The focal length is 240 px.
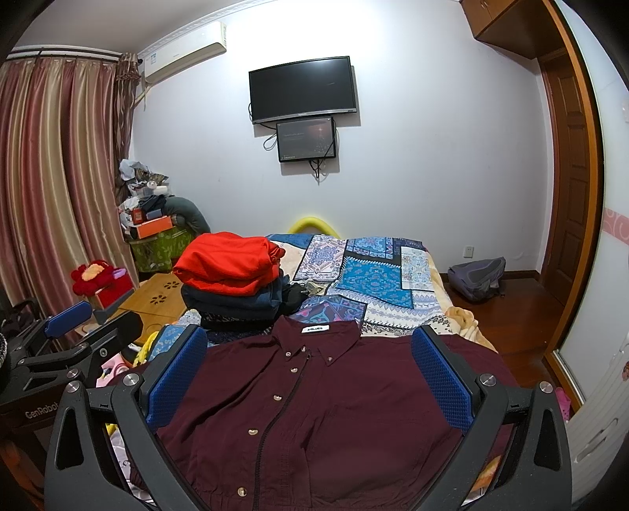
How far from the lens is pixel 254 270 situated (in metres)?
0.512

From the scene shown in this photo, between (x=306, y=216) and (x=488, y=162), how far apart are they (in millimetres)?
1461

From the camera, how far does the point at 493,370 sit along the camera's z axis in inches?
13.01

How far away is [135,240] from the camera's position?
5.017ft

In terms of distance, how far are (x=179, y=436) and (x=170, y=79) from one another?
2.416 m

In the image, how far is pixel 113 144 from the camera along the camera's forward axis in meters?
1.424

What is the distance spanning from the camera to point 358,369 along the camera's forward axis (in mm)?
400

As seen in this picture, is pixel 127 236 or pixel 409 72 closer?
pixel 409 72

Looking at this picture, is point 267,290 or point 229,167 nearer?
point 267,290

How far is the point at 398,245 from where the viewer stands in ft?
3.194

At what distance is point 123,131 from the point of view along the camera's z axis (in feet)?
4.885

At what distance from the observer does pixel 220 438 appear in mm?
241

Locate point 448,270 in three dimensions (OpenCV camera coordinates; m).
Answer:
(1.019, 0.073, 1.545)

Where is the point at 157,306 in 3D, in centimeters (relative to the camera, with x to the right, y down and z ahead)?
(-61.0, 18.7, 84.6)

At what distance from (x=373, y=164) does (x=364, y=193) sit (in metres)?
0.218

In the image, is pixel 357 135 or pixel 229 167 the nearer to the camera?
pixel 357 135

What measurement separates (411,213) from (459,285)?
61.5 centimetres

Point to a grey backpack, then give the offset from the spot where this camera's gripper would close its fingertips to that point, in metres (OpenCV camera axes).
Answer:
(478, 276), offset (1.162, 0.077, 1.221)
